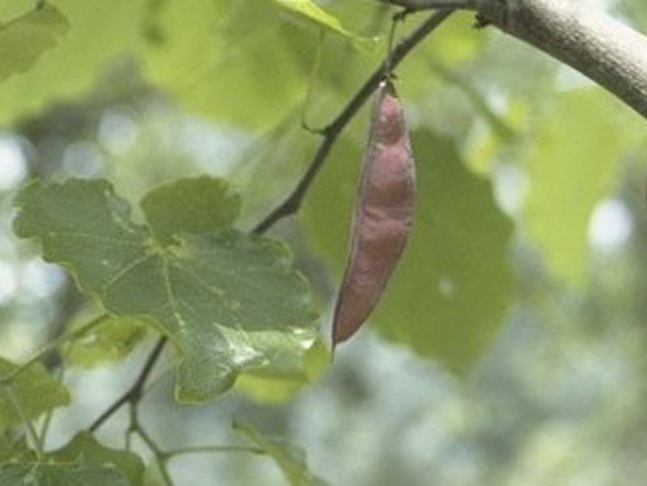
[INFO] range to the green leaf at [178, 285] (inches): 22.7
